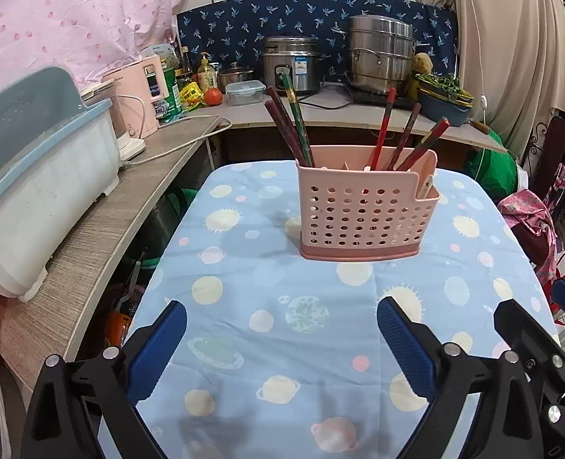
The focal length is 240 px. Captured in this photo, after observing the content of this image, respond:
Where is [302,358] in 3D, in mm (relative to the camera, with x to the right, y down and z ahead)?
(23, 144, 244)

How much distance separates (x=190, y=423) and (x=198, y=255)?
0.247 meters

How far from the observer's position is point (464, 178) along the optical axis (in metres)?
0.485

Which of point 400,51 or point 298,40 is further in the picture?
point 298,40

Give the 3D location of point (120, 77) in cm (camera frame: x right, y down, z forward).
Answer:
(-45.2, -42.7, 46.4)

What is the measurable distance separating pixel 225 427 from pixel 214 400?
34mm

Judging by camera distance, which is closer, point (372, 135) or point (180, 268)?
point (180, 268)

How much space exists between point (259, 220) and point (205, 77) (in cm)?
89.4

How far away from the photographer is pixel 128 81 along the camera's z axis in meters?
0.488

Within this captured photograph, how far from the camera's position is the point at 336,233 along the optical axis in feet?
1.013

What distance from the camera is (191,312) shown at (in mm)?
292

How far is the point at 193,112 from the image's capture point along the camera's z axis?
2.725 ft

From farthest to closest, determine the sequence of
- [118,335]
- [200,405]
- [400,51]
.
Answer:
1. [400,51]
2. [118,335]
3. [200,405]

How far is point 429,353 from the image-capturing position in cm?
6.6

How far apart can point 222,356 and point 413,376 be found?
23.4cm

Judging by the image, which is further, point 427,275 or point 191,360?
point 427,275

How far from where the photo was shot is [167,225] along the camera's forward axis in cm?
64.1

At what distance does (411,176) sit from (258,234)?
0.804ft

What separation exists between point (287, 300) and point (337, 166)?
18.5cm

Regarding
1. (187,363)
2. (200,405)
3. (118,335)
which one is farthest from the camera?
(118,335)

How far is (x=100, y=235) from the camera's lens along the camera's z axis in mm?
314

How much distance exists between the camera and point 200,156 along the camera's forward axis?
735 mm

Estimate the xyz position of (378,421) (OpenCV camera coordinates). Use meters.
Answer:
(0.100, 0.200, 0.179)
